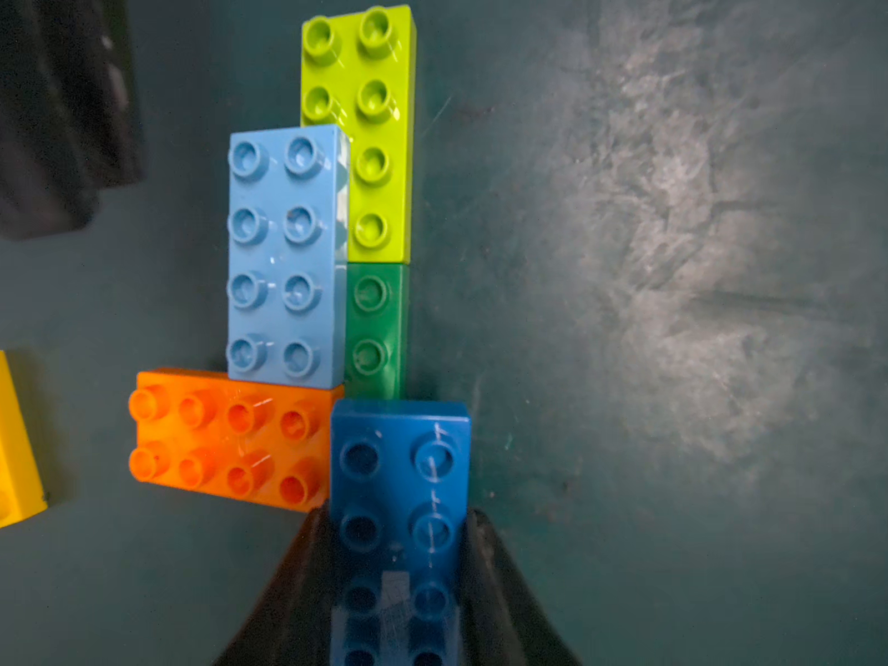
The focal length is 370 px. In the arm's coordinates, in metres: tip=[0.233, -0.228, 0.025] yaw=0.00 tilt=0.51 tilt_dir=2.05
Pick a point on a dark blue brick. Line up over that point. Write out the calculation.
Dark blue brick: pixel (400, 461)
Where the gripper would land: (402, 537)
Error right in the picture ≈ 0.004 m
Error up in the picture ≈ 0.024 m
Picture right, in the arm's axes = (cos(yaw), sin(yaw)) = (cos(0.00), sin(0.00)) = (1.000, 0.000)
Picture up, in the arm's axes = (-sin(yaw), cos(yaw)) = (0.000, 1.000)
Move = error right × picture right + error up × picture up = 0.004 × (1.000, 0.000) + 0.024 × (0.000, 1.000) = (0.004, 0.024) m
New position = tip + move = (0.233, -0.228) + (0.004, 0.024) = (0.237, -0.204) m
Distance to move = √(0.004² + 0.024²) = 0.024 m
Lined up to begin with (within 0.02 m)? 0.024 ≥ 0.02, so no
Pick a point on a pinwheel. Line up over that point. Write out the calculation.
Pinwheel: pixel (285, 254)
Where the gripper would land: (402, 537)
Error right in the picture ≈ -0.026 m
Error up in the picture ≈ 0.067 m
Picture right, in the arm's axes = (cos(yaw), sin(yaw)) = (cos(0.00), sin(0.00)) = (1.000, 0.000)
Picture up, in the arm's axes = (-sin(yaw), cos(yaw)) = (0.000, 1.000)
Move = error right × picture right + error up × picture up = -0.026 × (1.000, 0.000) + 0.067 × (0.000, 1.000) = (-0.026, 0.067) m
New position = tip + move = (0.233, -0.228) + (-0.026, 0.067) = (0.207, -0.161) m
Distance to move = √((-0.026)² + 0.067²) = 0.072 m
Lined up to begin with (within 0.02 m)? 0.072 ≥ 0.02, so no
